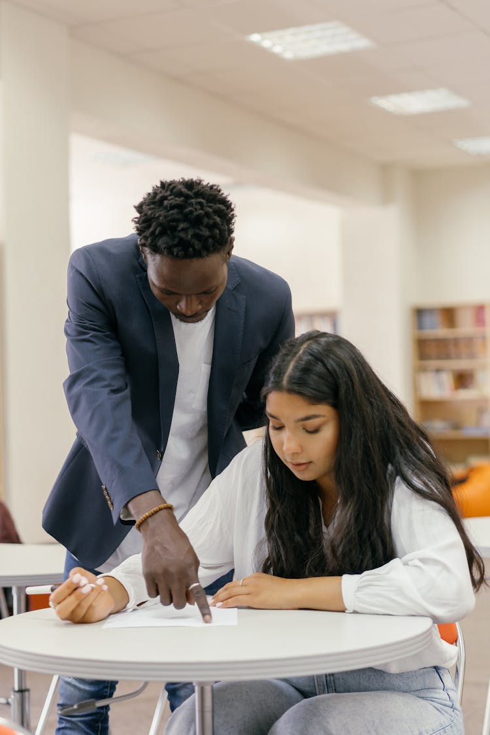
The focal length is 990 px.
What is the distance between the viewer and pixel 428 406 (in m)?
10.2

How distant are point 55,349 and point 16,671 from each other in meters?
3.15

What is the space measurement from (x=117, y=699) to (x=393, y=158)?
838 cm

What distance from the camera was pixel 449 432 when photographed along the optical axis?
32.7 feet

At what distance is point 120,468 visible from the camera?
173cm

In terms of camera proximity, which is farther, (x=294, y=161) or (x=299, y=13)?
(x=294, y=161)

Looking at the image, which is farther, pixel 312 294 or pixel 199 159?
pixel 312 294

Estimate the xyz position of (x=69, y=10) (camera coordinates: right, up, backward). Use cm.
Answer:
(-97, 198, -547)

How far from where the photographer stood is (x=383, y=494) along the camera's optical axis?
5.80 feet

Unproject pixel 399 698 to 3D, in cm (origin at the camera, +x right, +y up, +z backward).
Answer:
(25, -55, -162)

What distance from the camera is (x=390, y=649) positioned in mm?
1435

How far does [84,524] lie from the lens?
6.85ft

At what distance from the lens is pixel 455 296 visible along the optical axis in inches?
401

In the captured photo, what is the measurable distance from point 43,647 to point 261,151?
685 cm

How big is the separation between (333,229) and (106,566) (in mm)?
9286

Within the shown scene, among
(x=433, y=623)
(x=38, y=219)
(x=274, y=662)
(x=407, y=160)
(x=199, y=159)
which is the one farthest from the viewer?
(x=407, y=160)

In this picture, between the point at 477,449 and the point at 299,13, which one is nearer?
the point at 299,13

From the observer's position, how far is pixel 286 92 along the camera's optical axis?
727 centimetres

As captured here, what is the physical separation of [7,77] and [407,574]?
4340 mm

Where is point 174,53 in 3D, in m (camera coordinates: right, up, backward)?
(-0.45, 2.00, -6.30)

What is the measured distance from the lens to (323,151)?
8859 mm

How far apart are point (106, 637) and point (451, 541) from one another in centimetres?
60

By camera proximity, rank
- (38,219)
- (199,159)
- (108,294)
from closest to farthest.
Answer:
(108,294)
(38,219)
(199,159)
